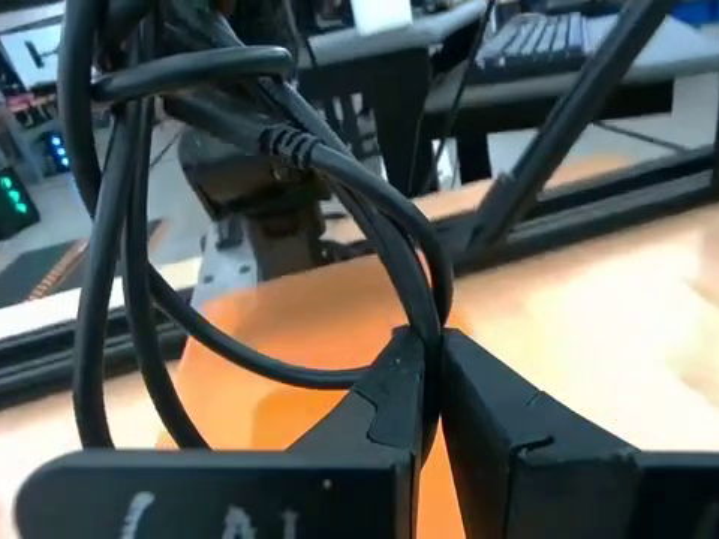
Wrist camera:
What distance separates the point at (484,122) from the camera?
Maybe 61.3cm.
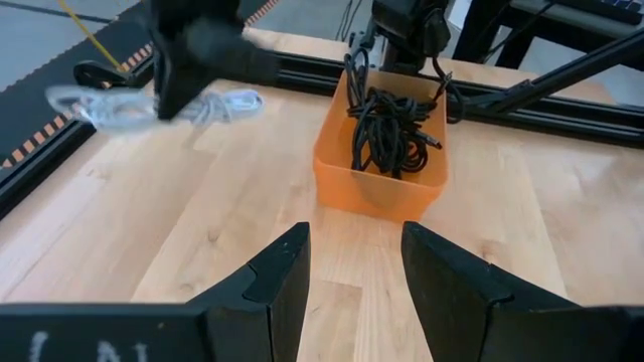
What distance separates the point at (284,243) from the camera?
Maybe 8.7cm.
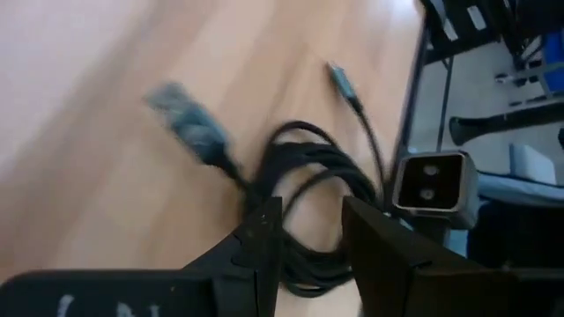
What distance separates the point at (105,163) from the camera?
Maybe 10.3cm.
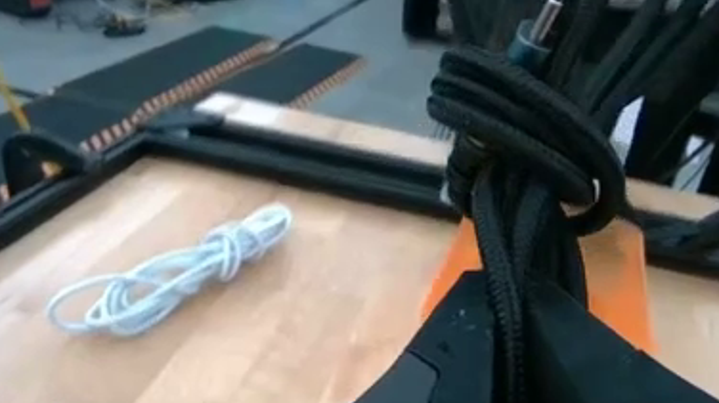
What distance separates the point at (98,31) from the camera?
Maybe 363.4cm.
